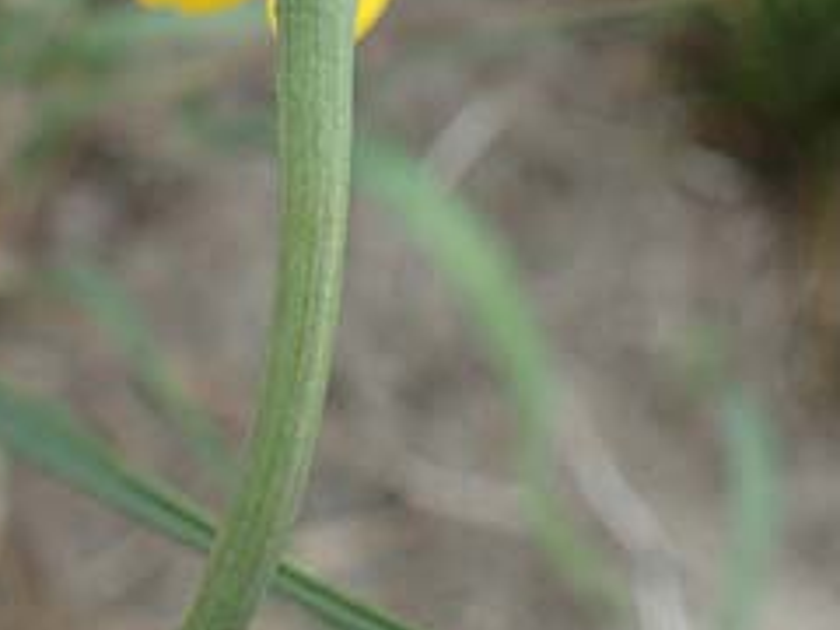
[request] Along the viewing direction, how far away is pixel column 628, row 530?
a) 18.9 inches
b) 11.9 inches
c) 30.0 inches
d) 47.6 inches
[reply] b)
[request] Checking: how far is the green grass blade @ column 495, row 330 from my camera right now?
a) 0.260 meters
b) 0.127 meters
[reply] a)
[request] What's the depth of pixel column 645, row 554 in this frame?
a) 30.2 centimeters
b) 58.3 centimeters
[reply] a)
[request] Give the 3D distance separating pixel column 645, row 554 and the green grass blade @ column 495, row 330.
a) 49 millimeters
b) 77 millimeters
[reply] a)
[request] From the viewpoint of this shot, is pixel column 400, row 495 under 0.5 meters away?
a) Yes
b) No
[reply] a)
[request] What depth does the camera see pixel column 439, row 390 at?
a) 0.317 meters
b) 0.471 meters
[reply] a)
